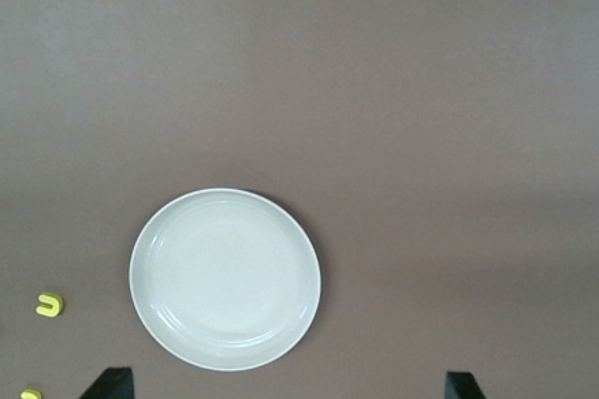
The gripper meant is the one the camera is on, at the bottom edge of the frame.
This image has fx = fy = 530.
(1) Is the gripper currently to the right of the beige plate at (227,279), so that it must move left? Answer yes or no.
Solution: yes
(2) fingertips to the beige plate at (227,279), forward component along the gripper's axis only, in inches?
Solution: 15.6
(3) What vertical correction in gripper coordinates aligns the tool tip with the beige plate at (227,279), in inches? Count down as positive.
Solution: 3.2
